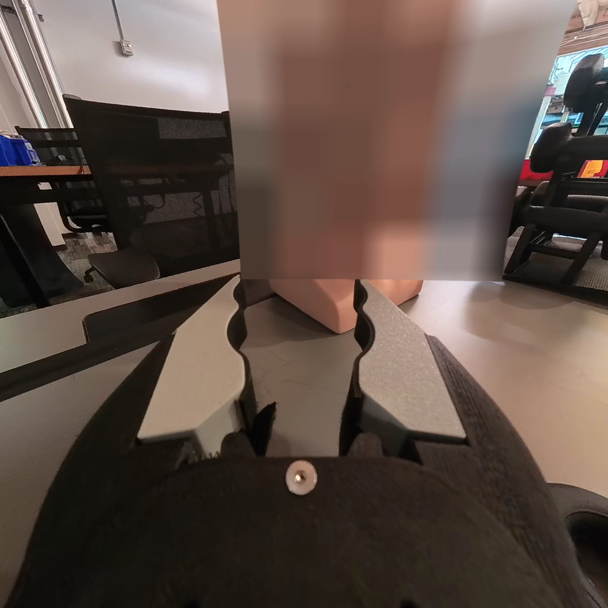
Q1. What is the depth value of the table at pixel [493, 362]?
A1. The table at pixel [493, 362] sits about 245 millimetres away.

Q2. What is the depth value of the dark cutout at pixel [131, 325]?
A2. The dark cutout at pixel [131, 325] sits about 306 millimetres away.

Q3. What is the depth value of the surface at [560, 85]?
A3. The surface at [560, 85] sits about 4940 millimetres away.

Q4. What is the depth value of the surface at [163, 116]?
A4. The surface at [163, 116] sits about 700 millimetres away.

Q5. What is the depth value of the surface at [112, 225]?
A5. The surface at [112, 225] sits about 656 millimetres away.

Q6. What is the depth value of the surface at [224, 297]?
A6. The surface at [224, 297] sits about 112 millimetres away.

